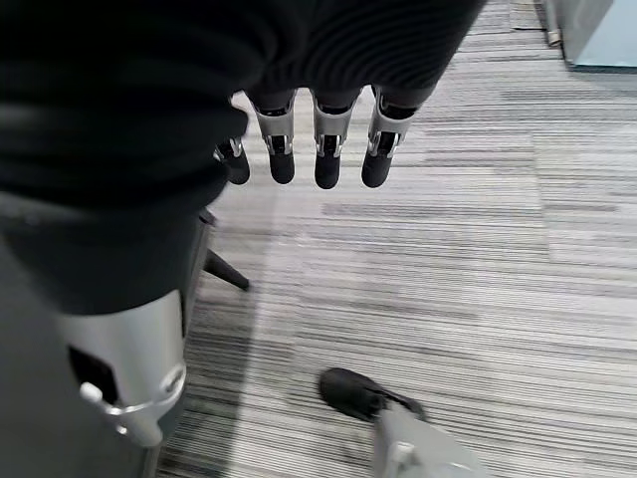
As far as I can tell, the spot at (x=628, y=423) is 45.6 cm from the camera.
As far as I can tell, the spot at (x=44, y=454) is 23.1 cm from the camera.
As far as I can tell, the spot at (x=603, y=447) is 45.2 cm from the camera.
As far as I can tell, the spot at (x=99, y=401) is 7.8 cm from the camera.
As far as I can tell, the spot at (x=417, y=276) is 59.4 cm from the camera.
As far as I can tell, the spot at (x=597, y=371) is 48.6 cm from the camera.
The photo places the spot at (x=363, y=33) at a depth of 6.8 cm.
The real-world distance between the spot at (x=363, y=33) and the spot at (x=628, y=423) is approximately 68.2 cm.
